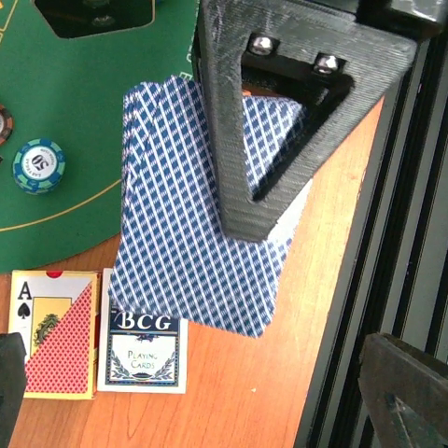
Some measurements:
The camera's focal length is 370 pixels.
[request] Tap the teal chip at (38,165) on its side farthest from the BCG card at (143,350). Does it scoot left or right as the camera sees it?
[reply] Right.
[request] From the camera's perspective, is 'to the right of the ace card at (54,331)' a wrong description of where the BCG card at (143,350) is?
[reply] No.
[request] If the camera pans steadily, which direction, right or left, keeps the ace card at (54,331) in view the longest?
[reply] Left.
[request] If the screen darkens row by row starting at the bottom, which of the BCG card at (143,350) or the teal chip at (38,165) goes dark first?
[reply] The BCG card.
